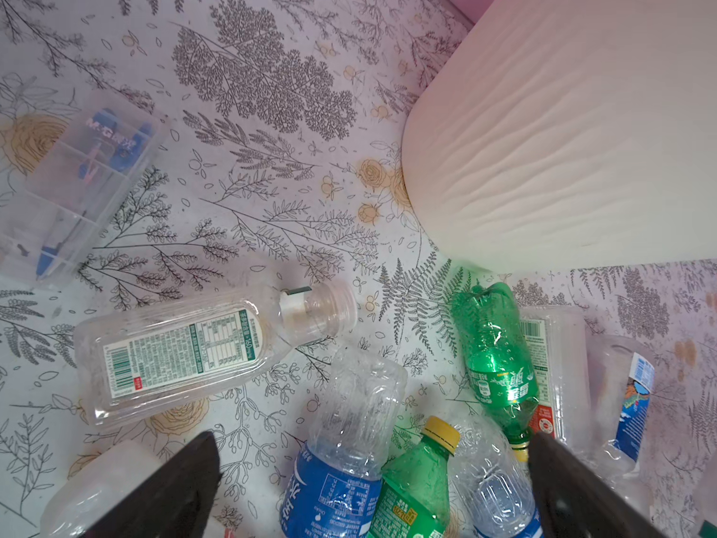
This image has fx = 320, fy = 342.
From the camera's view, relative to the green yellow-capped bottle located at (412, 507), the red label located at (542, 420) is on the right.
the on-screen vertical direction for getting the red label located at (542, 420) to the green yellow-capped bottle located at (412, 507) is down
